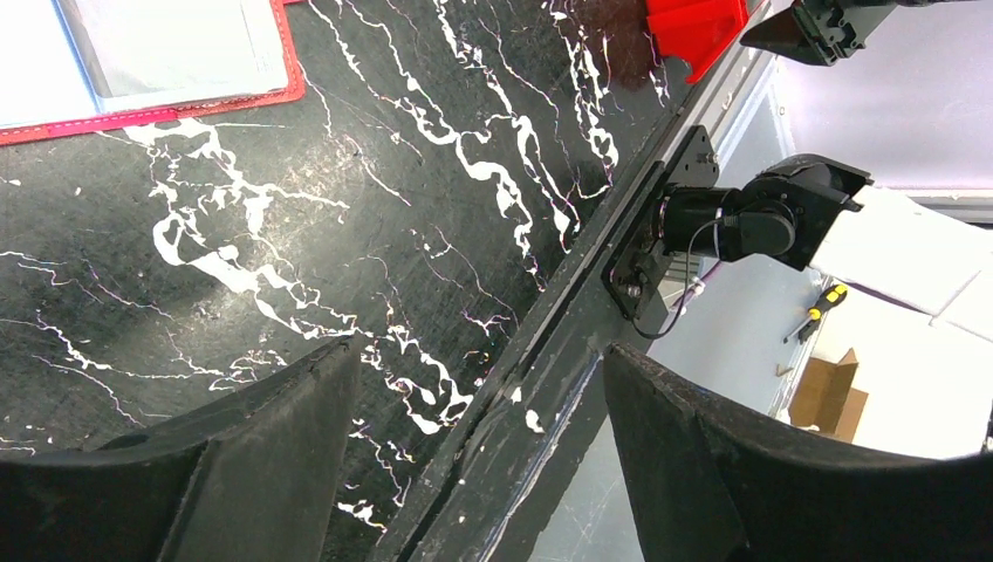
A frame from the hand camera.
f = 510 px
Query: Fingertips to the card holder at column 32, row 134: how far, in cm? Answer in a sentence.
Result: The card holder is 18.2cm away.
